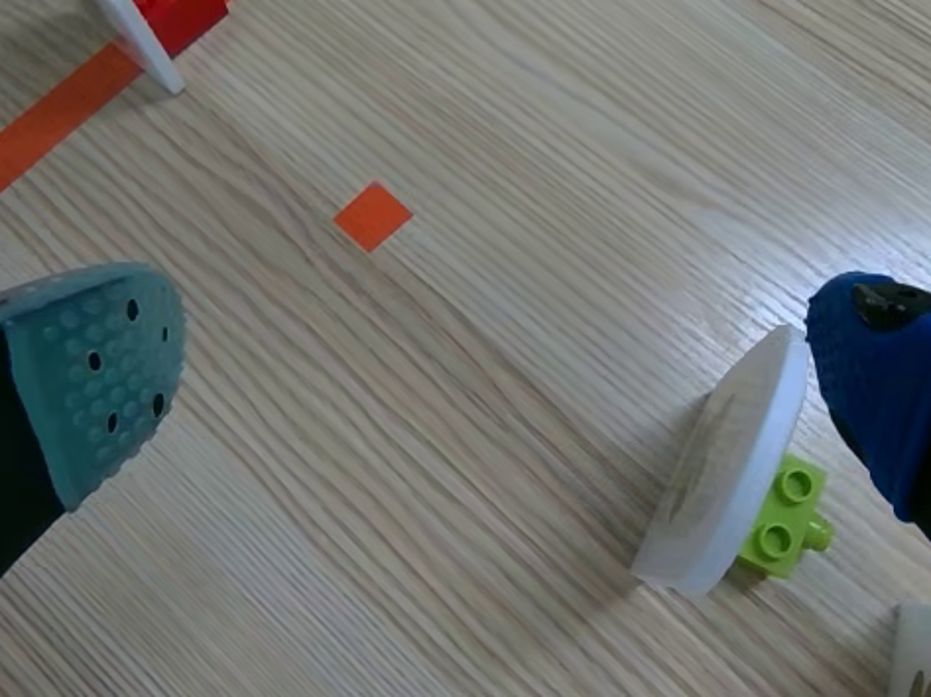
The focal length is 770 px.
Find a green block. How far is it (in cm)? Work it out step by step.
Pixel: (788, 528)
Edges: (772, 573), (820, 470)
Size in the image = sqrt((820 - 772)^2 + (573 - 470)^2) = 114 px
True size ≈ 3.2 cm
Distance = focal length * true size / size in the image = 770 * 3.2 / 114 = 21.6 cm
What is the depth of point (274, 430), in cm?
24.1
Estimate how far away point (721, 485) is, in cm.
15.7
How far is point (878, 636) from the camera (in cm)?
22.2
